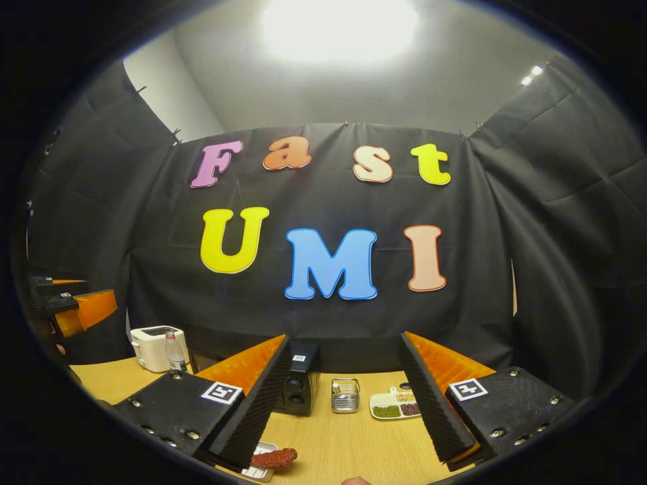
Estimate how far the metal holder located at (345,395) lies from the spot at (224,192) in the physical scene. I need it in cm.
About 102.2 centimetres

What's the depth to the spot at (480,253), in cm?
About 74.3 centimetres

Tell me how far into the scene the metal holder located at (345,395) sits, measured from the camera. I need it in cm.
About 45.4 centimetres

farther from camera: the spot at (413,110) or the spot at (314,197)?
The spot at (413,110)

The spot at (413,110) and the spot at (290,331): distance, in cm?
About 257.9 centimetres

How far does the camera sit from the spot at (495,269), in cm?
About 70.7 centimetres

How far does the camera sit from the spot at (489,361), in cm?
About 58.1 centimetres

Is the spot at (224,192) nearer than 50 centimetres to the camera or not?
Nope

